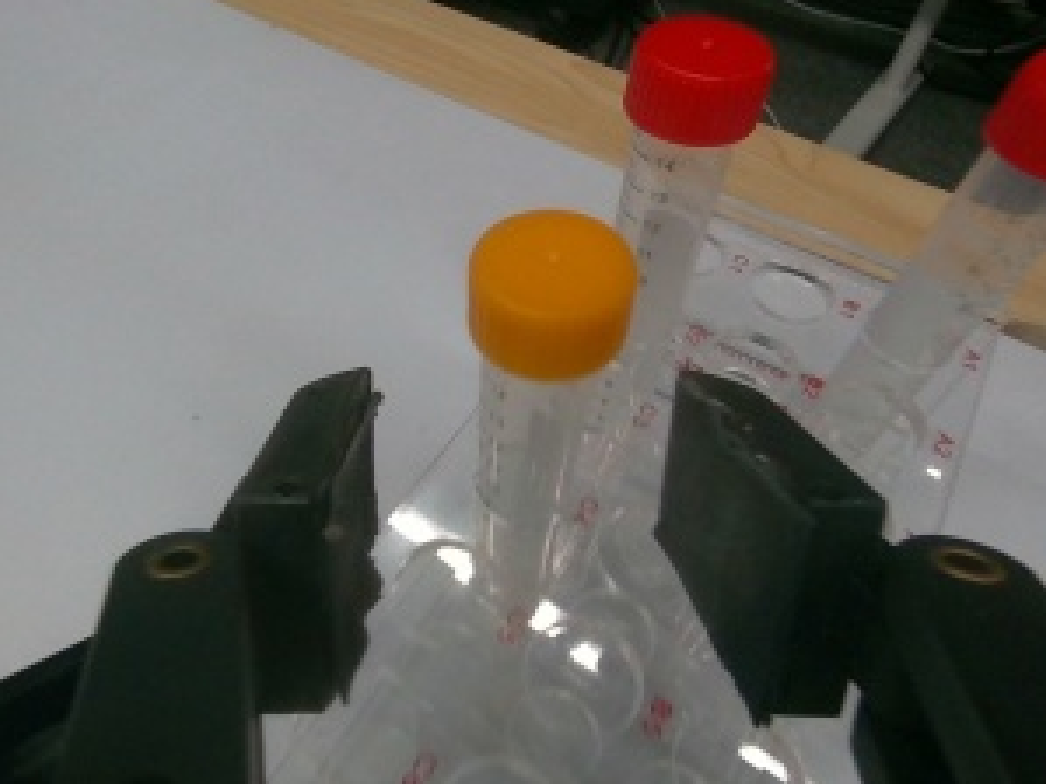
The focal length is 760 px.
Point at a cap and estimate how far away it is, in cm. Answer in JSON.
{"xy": [554, 271], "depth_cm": 9.1}
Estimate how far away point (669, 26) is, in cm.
11.6
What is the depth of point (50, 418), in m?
0.227
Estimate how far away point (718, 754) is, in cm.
10.7
